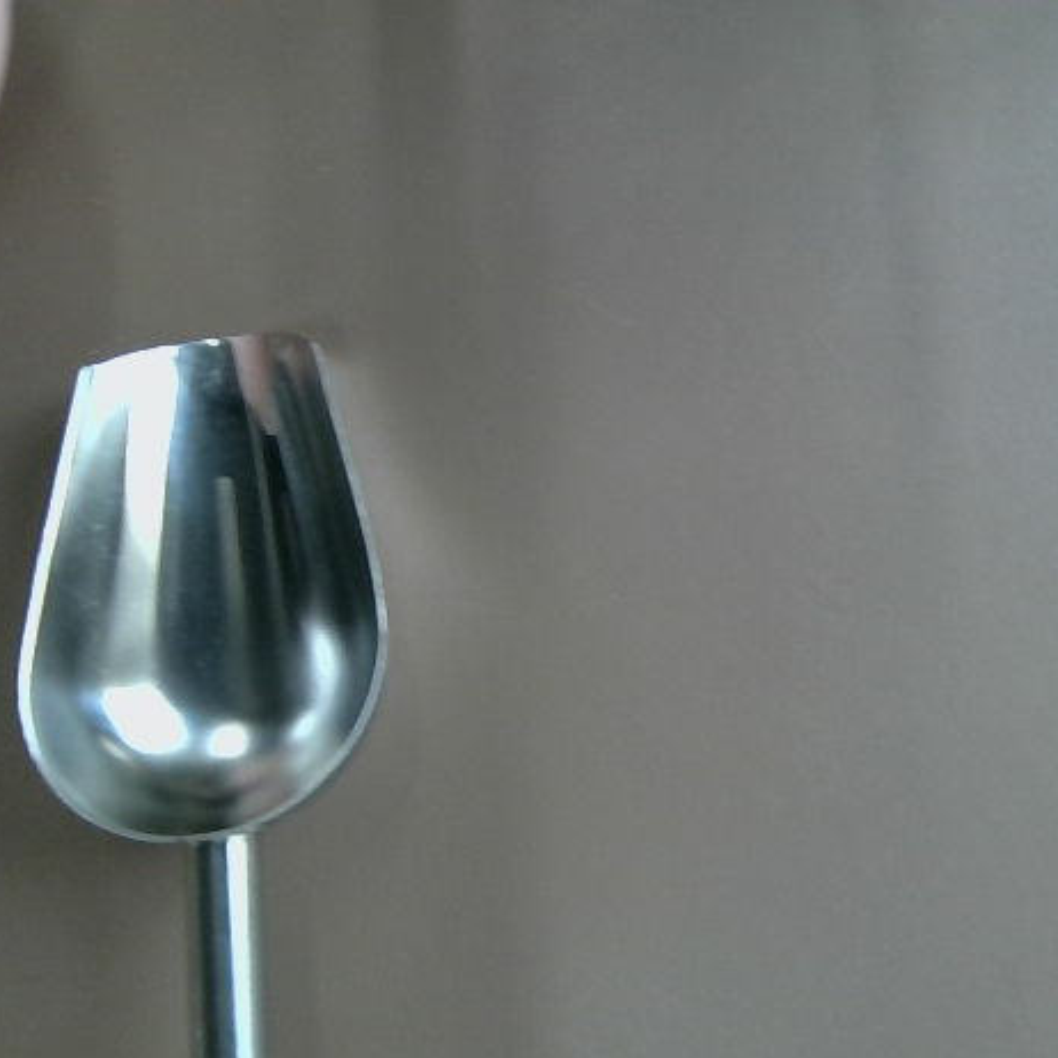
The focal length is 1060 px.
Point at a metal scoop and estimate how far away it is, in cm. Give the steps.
Position in the image: (204, 658)
Endpoints: (19, 676), (359, 736)
Size in pixels = √((359 − 19)² + (736 − 676)²) = 345 px
Real size ≈ 9.6 cm
Distance = focal length × real size / size in pixels = 1060 × 9.6 / 345 = 29.5 cm
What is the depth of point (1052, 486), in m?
0.312
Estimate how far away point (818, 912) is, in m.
0.308
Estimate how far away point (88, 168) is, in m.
0.339
